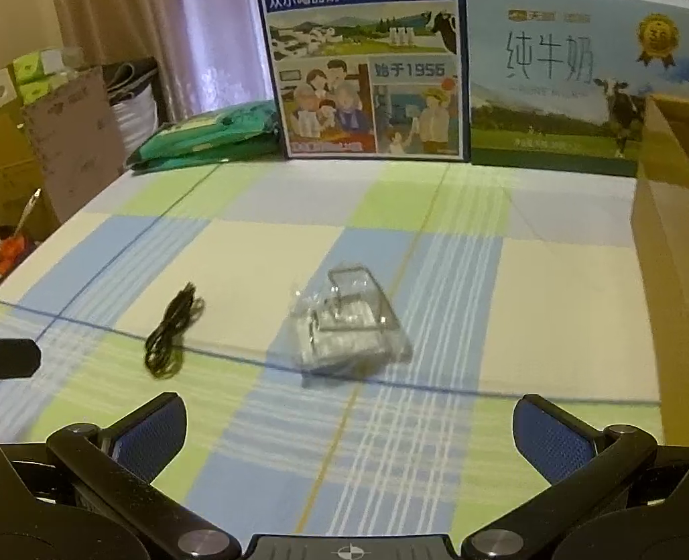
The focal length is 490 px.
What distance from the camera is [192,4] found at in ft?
4.51

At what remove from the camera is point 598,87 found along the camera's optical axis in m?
0.43

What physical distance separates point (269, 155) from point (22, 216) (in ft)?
2.55

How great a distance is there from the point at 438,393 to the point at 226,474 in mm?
134

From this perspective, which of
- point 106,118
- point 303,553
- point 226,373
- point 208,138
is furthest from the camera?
point 106,118

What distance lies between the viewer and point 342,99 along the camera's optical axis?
532 millimetres

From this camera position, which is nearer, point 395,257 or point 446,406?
point 446,406

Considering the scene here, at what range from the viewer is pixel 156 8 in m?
1.37

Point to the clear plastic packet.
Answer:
[347,326]

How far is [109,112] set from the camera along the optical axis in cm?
128.6

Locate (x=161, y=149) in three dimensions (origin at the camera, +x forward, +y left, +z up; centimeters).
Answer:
(61.1, 23.8, 16.9)

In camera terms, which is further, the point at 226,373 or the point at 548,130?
the point at 548,130

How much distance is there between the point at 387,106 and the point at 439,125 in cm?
5.9

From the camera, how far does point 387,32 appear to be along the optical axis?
0.47 metres

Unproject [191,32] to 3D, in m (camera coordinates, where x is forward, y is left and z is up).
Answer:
(1.437, 0.497, 0.799)

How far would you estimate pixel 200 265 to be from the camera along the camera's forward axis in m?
0.44

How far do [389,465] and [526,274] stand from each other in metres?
0.19

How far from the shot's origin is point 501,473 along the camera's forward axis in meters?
0.25
